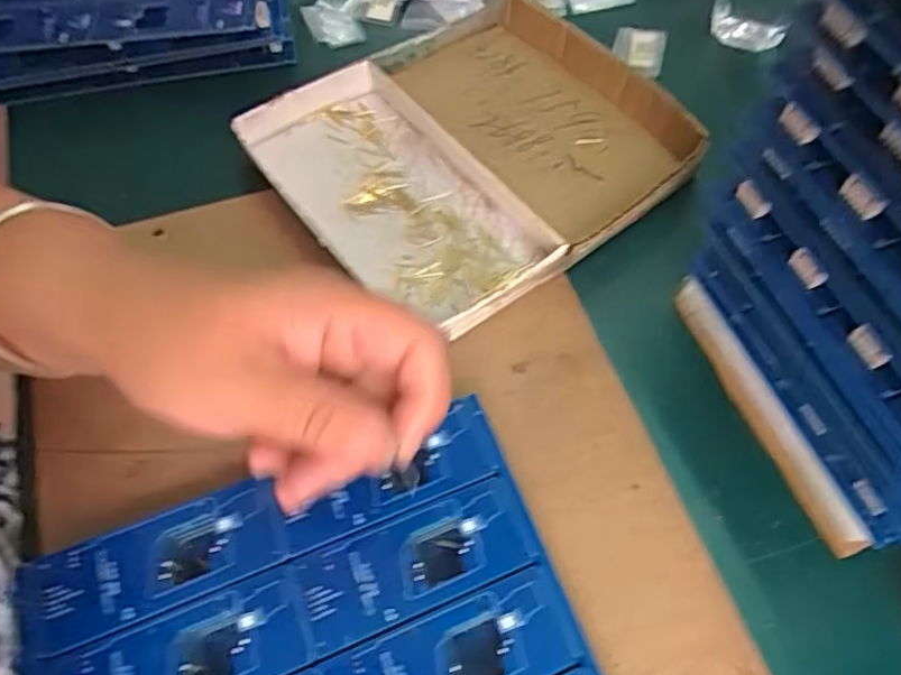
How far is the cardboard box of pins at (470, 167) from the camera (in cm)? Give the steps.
Edge pixels: (321, 245), (612, 53)
Real size ≈ 20.8 cm
Size in the image = √((612 - 321)² + (245 - 53)²) = 349 px
Focal length ≈ 660 px
Depth = focal length × real size / size in the image = 660 × 20.8 / 349 = 39.3 cm
